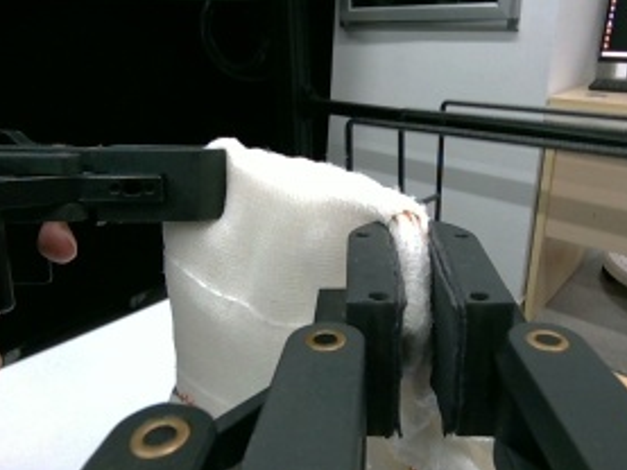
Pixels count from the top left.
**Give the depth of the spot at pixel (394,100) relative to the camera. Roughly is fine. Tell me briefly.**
The spot at pixel (394,100) is at a depth of 160 cm.

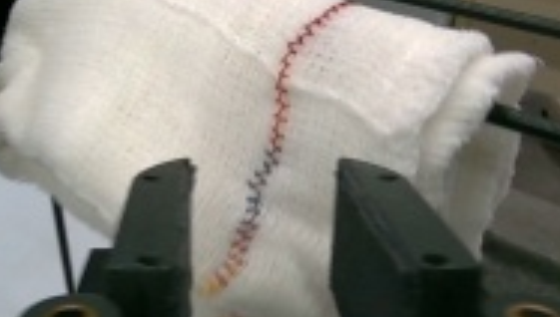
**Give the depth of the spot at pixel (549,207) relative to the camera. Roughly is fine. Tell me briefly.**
The spot at pixel (549,207) is at a depth of 155 cm.

